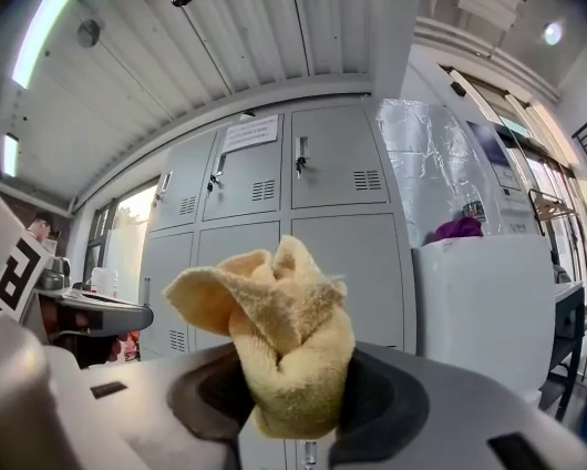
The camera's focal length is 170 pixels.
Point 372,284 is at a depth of 343 mm.
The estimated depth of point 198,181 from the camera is 560 mm.
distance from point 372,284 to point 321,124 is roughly 524 mm
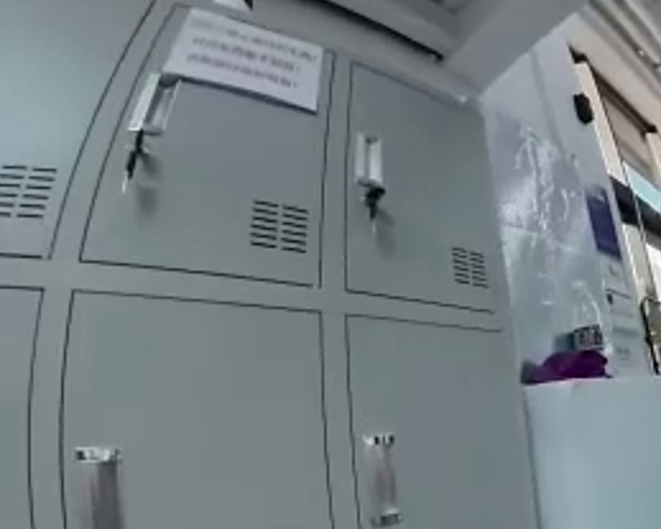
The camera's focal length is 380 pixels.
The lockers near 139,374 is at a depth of 370 mm.
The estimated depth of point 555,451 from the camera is 464 mm.
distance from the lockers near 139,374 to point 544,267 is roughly 739 mm
